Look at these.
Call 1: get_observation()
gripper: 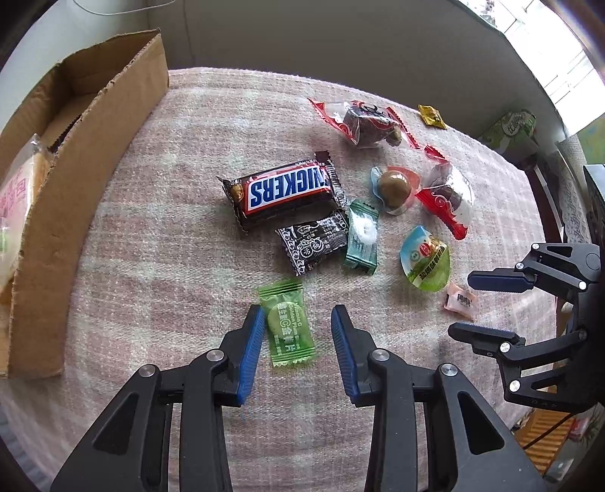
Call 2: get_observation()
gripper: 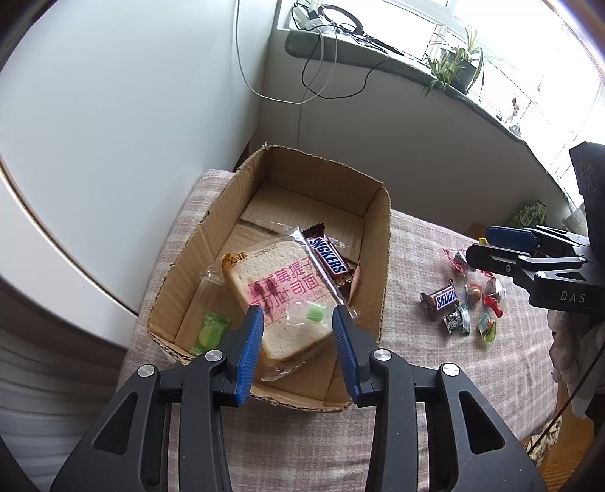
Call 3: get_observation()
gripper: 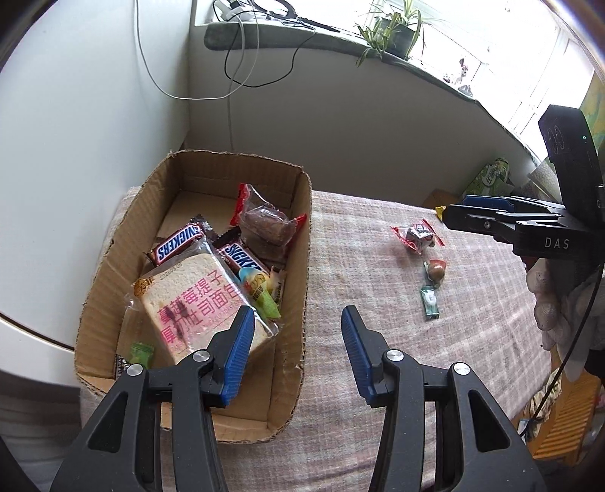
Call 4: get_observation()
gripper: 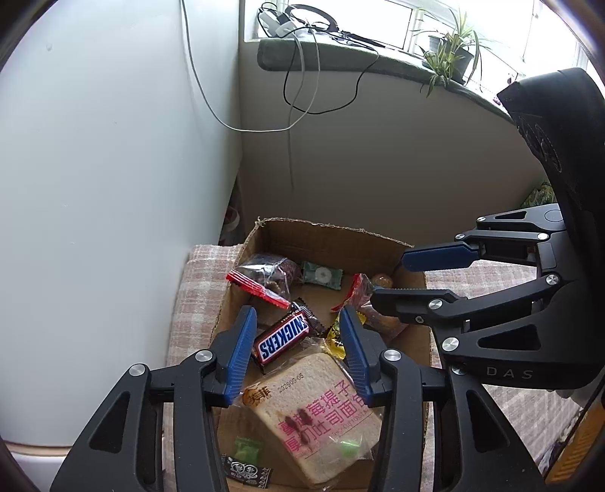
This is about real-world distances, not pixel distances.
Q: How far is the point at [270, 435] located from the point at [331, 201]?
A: 65.1 centimetres.
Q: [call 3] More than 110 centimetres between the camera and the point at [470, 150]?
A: No.
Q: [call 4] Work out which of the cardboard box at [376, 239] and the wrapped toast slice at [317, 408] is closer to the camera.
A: The wrapped toast slice.
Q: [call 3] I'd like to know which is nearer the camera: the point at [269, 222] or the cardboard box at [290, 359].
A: The cardboard box at [290, 359].
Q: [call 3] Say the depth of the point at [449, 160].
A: 71.2 centimetres.
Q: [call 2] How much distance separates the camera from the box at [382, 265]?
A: 21.3 centimetres.
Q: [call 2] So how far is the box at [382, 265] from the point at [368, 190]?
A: 11.7 centimetres.
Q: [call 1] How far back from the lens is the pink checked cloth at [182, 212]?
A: 12.9 centimetres.
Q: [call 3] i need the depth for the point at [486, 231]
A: 12.0 centimetres.
